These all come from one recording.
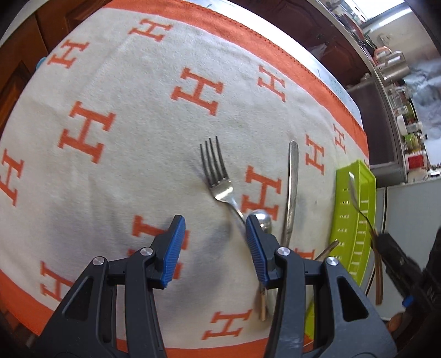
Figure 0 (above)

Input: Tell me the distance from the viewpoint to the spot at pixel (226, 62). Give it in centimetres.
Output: About 17.1 centimetres
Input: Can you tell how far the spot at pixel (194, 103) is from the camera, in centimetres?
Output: About 14.8 centimetres
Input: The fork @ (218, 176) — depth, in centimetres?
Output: About 14.6 centimetres
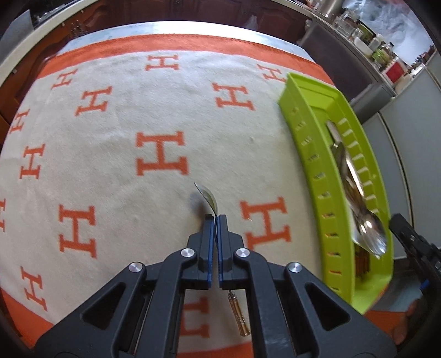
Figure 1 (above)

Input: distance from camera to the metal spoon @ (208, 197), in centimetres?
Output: About 13.6 centimetres
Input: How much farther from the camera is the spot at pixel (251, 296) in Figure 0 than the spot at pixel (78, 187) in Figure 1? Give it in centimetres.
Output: 2.4 centimetres
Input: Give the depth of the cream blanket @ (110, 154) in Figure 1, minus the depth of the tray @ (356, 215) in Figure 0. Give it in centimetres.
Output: -3.5 centimetres
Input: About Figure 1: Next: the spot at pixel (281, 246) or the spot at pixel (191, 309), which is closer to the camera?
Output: The spot at pixel (191, 309)
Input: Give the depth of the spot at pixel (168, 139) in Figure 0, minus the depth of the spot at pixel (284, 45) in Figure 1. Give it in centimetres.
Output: -18.9 centimetres
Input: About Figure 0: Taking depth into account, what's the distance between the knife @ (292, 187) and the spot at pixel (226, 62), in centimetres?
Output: About 16.6 centimetres
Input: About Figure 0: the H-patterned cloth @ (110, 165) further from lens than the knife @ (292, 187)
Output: No
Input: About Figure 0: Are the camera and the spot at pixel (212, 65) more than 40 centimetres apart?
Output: No
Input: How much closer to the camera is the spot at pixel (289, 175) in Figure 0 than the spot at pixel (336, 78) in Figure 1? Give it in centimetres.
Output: 38.0 centimetres
